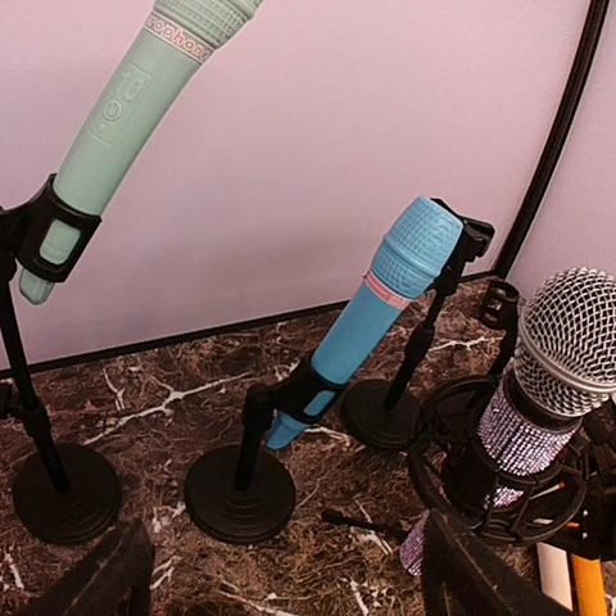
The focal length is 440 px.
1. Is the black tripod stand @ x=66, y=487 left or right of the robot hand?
Left
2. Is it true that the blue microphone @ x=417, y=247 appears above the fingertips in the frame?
Yes
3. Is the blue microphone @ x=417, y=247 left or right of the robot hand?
Right
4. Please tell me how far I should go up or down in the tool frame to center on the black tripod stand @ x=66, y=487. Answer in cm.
Down by 21.3 cm
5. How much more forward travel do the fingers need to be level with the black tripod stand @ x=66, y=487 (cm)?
19.9 cm
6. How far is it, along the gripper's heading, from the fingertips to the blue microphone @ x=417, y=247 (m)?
0.193 m
